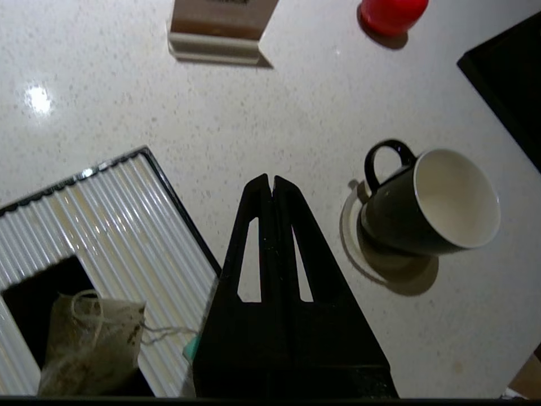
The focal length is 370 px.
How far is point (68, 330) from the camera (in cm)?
14.0
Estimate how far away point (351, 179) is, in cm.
39.4
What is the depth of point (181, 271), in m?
0.161
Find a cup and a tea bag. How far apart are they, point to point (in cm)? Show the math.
Cup: pixel (420, 226), depth ≈ 29.3 cm
Tea bag: pixel (97, 325), depth ≈ 13.7 cm
Gap across the image ≈ 20.1 cm
Depth gap = 29.3 − 13.7 = 15.6 cm
Straight-line distance = √(gap across the image² + depth gap²) = √(20.1² + 15.6²) = 25.4 cm
